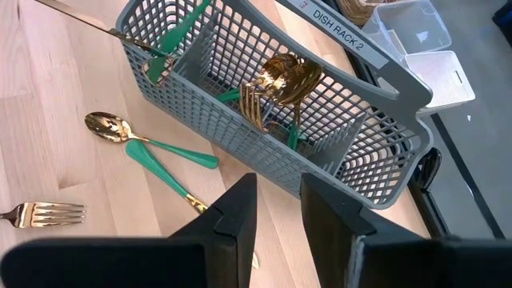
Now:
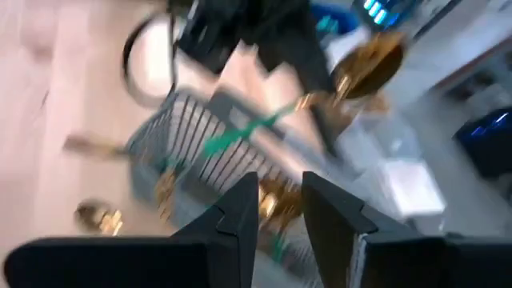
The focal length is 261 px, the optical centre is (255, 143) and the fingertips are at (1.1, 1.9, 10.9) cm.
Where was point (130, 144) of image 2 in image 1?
[119, 23]
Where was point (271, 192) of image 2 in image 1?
[280, 75]
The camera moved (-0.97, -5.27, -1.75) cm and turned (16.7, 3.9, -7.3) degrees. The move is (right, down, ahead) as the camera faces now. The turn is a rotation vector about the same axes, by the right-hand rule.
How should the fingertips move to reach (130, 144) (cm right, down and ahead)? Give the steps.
In image 1: (119, 23)
Lens distortion: small
Corrected for the turn = (119, 23) rotated by (-16.7, -3.9, 7.3) degrees = (121, 88)
Shift in y = 88 − 144 = -56 px
Pixels from centre = 88 − 143 = -55 px
Depth = (focal length × move down − pixels from centre × move ahead) ÷ shift = (261 × (-5.27) − (-55) × (-1.75)) ÷ (-56) = (-1375.47 − 96.25) ÷ (-56) = -1471.72 ÷ (-56) = 26.3 cm
Right of the camera ≈ -12.8 cm
Down from the camera ≈ 0.1 cm
From the fingertips = (right, down, depth) − fingertips = (-12.8, 0.1, 26.3) − (1.1, 1.9, 10.9) = (-13.9, -1.8, 15.4) cm
Would closing now pinch that exact spot? no
